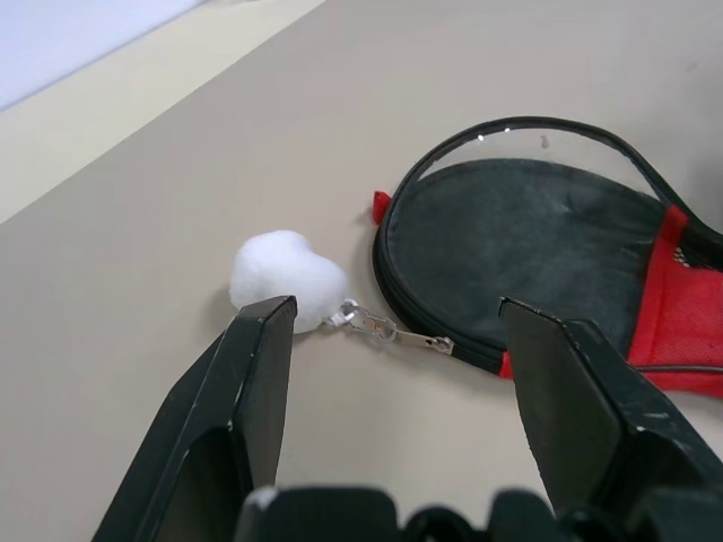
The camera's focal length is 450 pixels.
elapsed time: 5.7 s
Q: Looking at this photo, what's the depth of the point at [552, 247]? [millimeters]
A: 234
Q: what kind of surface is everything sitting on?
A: A plain, smooth, light beige-grey surface.
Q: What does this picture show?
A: An open black gripper is in front of a black and red zippered case that has a white pompom attached to its zipper.
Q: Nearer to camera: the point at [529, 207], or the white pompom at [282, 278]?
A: white pompom at [282, 278]
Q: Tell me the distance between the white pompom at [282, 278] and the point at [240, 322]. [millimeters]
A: 121
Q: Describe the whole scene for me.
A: A black and red zip pouch with a clear window lies on a pale surface, with a fluffy white pompom clipped to its zipper pull. Two dark gripper fingers reach in from the bottom of the frame, one on each side. A pale strip and a whiter area cross the top-left corner.
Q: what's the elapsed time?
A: Elapsed time is 5.7 s.
